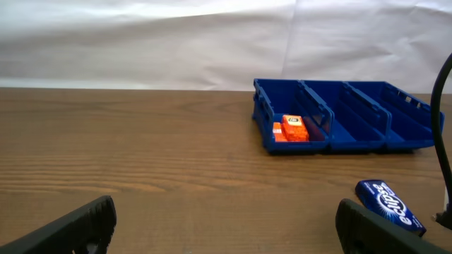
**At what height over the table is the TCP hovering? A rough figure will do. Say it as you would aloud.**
Sixteen centimetres.

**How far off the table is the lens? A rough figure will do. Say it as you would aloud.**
Twenty-five centimetres.

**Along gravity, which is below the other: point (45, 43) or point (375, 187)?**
Point (375, 187).

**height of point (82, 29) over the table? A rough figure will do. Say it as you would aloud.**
Fourteen centimetres.

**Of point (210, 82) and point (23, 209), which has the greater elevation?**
Point (210, 82).

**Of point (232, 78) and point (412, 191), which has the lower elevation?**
Point (412, 191).

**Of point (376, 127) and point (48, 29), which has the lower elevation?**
Point (376, 127).

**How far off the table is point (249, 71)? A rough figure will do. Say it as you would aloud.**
Six centimetres.

